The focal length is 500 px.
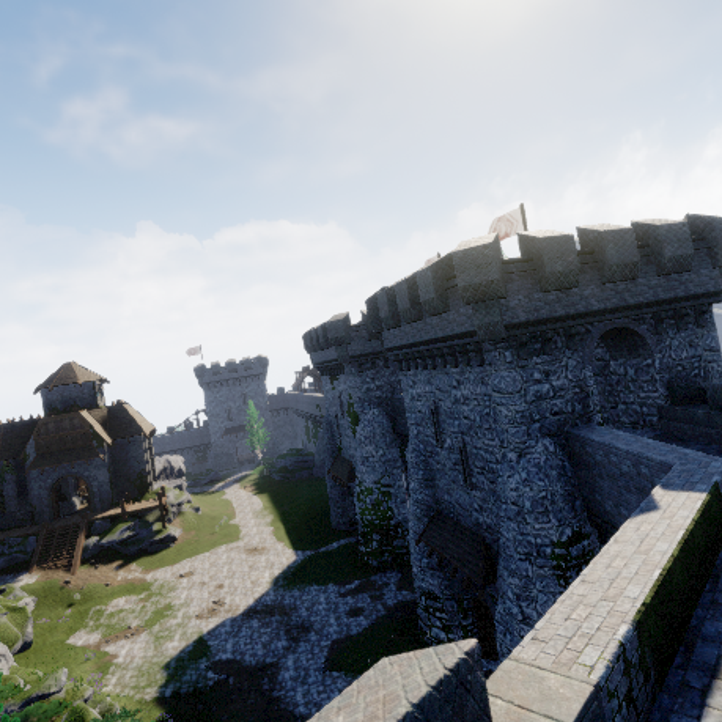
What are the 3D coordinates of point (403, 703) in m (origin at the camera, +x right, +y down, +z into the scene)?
(0.31, 2.50, 3.85)

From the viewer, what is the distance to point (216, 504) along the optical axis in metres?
57.8

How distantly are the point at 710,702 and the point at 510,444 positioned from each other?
11.4 m

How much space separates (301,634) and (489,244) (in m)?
23.0

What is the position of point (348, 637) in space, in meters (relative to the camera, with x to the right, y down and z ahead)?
(-0.64, 14.12, 26.74)

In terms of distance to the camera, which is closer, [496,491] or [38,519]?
[496,491]

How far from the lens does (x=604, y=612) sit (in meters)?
6.38

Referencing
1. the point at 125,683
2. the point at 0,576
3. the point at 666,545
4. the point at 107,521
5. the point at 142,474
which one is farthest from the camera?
the point at 142,474

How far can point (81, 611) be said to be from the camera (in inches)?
1349

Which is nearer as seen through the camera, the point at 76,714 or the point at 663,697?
the point at 663,697

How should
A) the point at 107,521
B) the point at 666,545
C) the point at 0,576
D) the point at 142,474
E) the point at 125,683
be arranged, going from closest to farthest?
the point at 666,545 → the point at 125,683 → the point at 0,576 → the point at 107,521 → the point at 142,474

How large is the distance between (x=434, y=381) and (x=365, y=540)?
18.0 m

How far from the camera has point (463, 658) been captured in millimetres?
4292

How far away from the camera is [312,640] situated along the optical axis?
27.0m

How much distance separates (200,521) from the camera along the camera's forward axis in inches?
1957

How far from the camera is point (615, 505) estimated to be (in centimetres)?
1511

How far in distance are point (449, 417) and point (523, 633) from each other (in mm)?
8011

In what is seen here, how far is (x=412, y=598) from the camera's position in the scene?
29942 millimetres

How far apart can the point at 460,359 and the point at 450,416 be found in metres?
2.88

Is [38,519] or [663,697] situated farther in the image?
[38,519]

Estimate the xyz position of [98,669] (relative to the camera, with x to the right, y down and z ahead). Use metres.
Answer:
(-13.42, 15.66, 26.57)

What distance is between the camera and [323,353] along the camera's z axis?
133 ft

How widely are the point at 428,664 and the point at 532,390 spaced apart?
14.1 metres
